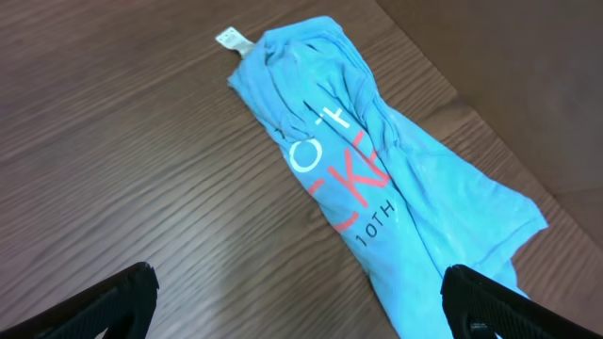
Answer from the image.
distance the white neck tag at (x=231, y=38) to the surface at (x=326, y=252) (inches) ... 10.2
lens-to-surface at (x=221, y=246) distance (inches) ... 11.2
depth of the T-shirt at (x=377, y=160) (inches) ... 13.0
